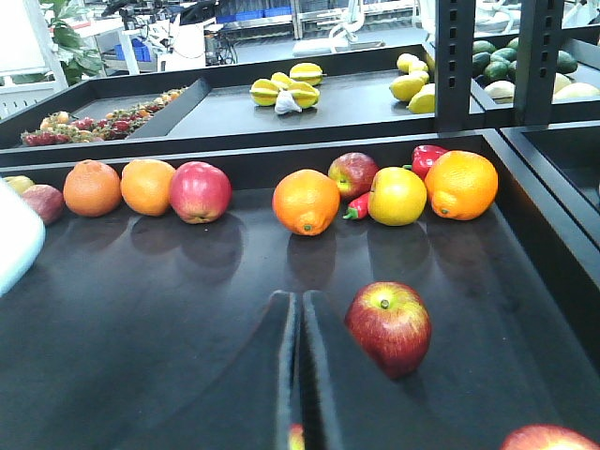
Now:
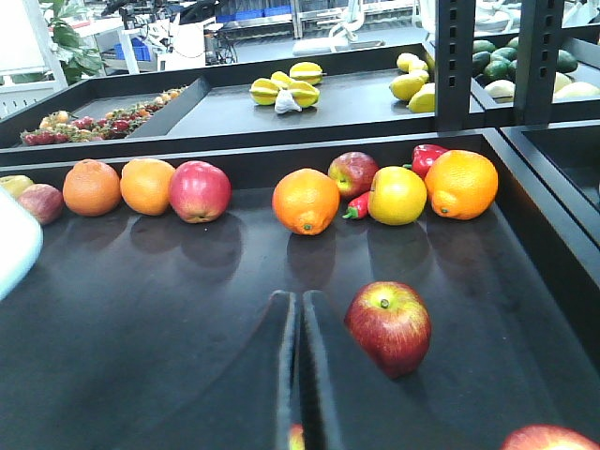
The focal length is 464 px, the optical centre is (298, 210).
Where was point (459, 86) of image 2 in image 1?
[459, 87]
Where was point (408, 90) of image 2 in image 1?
[408, 91]
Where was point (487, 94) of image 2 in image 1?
[487, 94]
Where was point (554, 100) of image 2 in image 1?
[554, 101]
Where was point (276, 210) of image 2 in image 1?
[276, 210]
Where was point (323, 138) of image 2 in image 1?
[324, 138]
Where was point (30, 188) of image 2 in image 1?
[30, 189]
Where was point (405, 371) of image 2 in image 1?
[405, 372]
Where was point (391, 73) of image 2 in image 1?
[391, 74]
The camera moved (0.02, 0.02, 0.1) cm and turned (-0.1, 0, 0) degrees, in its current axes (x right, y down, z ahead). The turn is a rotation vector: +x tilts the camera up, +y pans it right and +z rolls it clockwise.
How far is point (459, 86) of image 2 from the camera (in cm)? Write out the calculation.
Match in image 1: (459, 87)
Lens distortion: small
Corrected for the turn = (459, 87) rotated by (0.1, 0, 0) degrees = (459, 86)
Shift in x = 459 - 459 = 0 px, too small to triangulate
Depth ≈ 75.4 cm
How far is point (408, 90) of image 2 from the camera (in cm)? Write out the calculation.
Match in image 1: (408, 91)
Lens distortion: small
Corrected for the turn = (408, 91) rotated by (0.1, 0, 0) degrees = (408, 90)
Shift in x = 408 - 408 = 0 px, too small to triangulate
Depth ≈ 114.8 cm
